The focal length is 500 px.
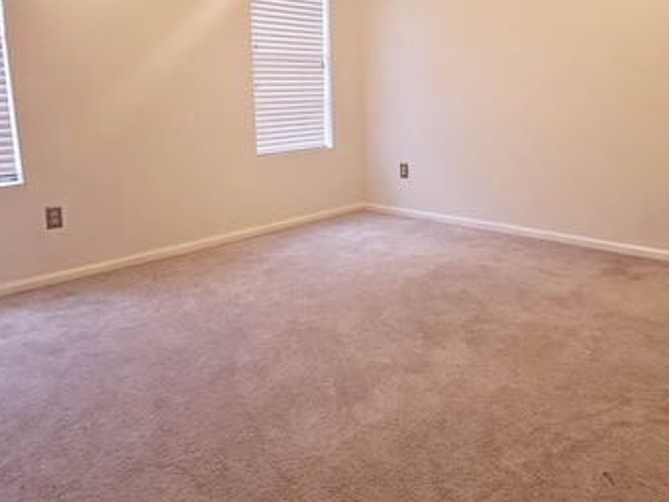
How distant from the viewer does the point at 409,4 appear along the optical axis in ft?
12.2

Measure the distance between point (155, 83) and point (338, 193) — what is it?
1813 mm

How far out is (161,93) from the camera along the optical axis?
2.98m

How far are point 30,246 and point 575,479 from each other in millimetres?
2662

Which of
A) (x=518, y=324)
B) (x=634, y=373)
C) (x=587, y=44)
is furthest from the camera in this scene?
(x=587, y=44)

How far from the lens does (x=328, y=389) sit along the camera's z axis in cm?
175

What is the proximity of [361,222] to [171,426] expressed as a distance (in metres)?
2.65

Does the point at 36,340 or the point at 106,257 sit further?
the point at 106,257

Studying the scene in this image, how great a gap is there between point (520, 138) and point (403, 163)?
3.30 feet

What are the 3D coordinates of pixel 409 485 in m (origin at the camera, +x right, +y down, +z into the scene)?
(0.18, 0.57, 1.34)

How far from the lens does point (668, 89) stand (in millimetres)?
2757

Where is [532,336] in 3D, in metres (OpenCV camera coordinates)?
(0.79, 0.32, 2.10)

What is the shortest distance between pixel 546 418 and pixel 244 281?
1662mm

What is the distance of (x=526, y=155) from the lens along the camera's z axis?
339cm

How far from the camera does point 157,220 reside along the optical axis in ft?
10.3

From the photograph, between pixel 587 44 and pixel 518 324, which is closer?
pixel 518 324

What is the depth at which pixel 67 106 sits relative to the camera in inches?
103

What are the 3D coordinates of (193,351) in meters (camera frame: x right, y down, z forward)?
(-0.56, 0.38, 2.01)

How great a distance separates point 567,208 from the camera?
331cm

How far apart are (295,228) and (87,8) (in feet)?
6.63

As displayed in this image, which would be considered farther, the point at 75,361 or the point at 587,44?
the point at 587,44

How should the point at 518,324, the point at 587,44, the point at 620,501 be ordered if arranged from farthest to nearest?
the point at 587,44 → the point at 518,324 → the point at 620,501

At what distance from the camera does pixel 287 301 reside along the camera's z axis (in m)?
2.49
